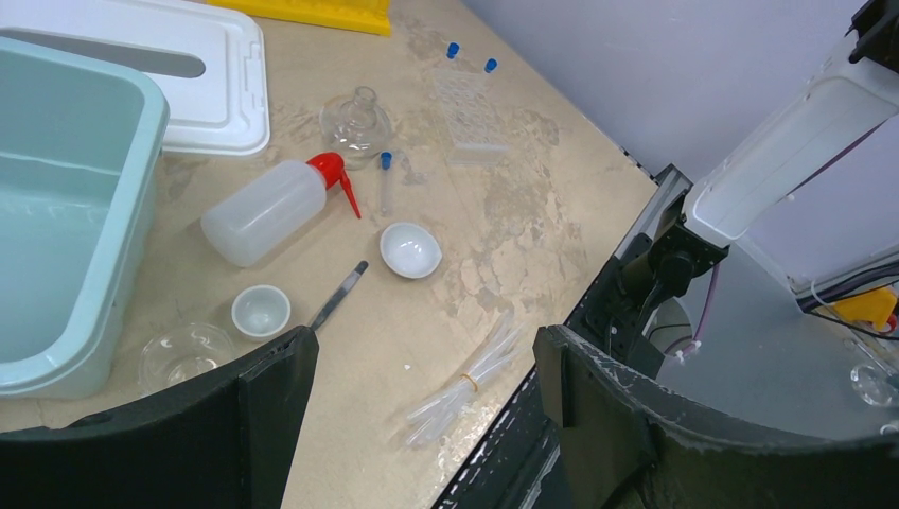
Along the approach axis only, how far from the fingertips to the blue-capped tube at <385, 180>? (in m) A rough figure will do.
0.34 metres.
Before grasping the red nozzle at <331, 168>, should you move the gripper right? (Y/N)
N.
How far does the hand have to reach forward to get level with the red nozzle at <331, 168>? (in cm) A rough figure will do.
29 centimetres.
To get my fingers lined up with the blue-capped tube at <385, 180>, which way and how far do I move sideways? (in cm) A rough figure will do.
Left: 7 centimetres.
